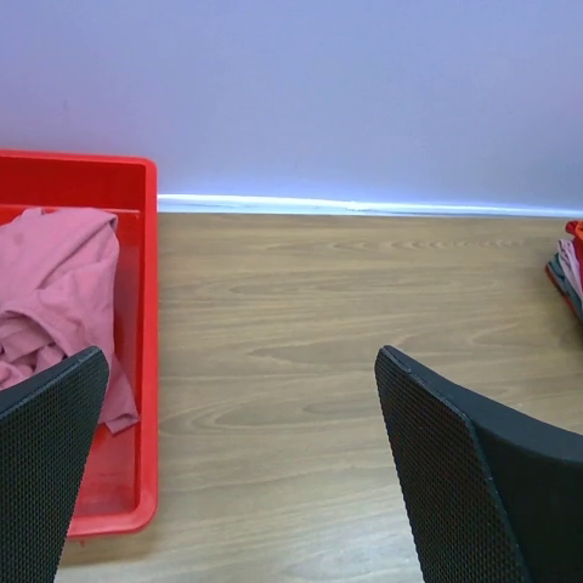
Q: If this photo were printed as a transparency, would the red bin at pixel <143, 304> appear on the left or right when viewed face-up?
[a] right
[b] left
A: b
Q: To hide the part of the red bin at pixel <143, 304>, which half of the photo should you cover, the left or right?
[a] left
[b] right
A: a
